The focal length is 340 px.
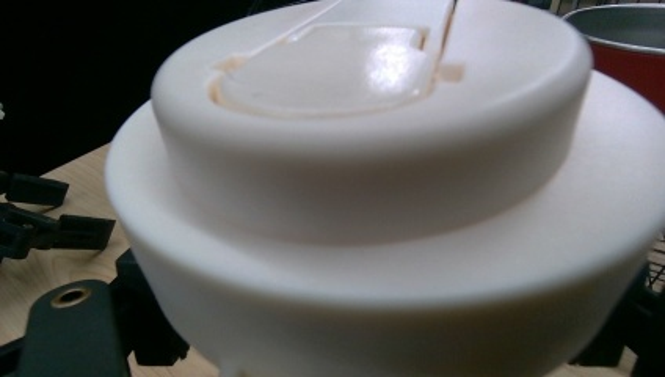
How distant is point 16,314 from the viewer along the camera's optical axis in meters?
0.225

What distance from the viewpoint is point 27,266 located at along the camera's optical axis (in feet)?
0.838

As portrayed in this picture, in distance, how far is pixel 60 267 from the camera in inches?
9.92

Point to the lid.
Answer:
(369, 189)

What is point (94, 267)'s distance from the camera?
0.249 metres

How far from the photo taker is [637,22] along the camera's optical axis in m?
0.188

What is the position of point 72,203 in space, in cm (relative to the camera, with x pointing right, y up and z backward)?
(-24.4, -1.3, -32.0)

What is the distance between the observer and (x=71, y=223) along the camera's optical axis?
0.773 ft

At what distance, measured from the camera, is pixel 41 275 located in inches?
9.76

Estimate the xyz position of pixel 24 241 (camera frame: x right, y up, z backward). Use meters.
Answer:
(-0.195, -0.033, -0.215)

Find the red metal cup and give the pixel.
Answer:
(628, 38)

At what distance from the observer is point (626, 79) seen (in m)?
0.139
